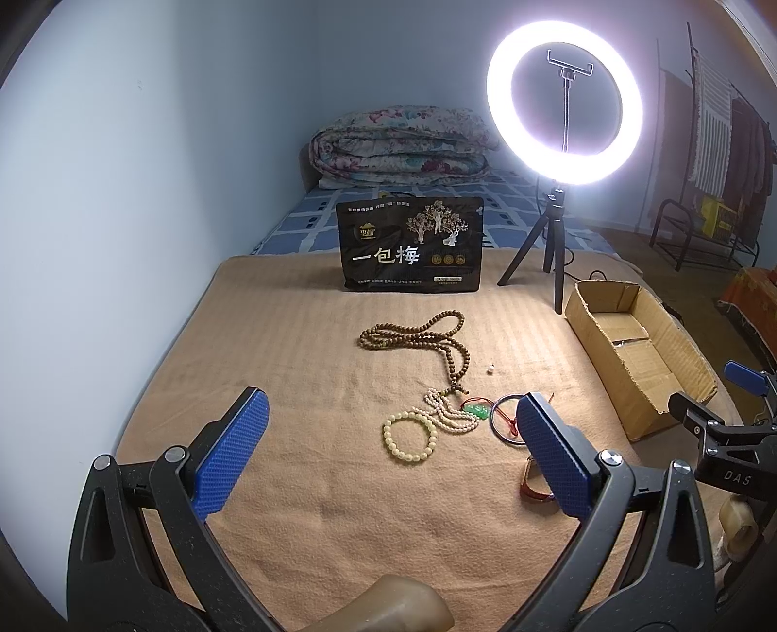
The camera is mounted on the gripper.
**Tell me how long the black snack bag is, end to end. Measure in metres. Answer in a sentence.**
At its longest, the black snack bag measures roughly 0.232m.

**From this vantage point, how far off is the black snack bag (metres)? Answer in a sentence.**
The z-distance from the camera to the black snack bag is 0.485m.

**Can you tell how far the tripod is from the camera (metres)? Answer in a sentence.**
The camera depth at the tripod is 0.423m.

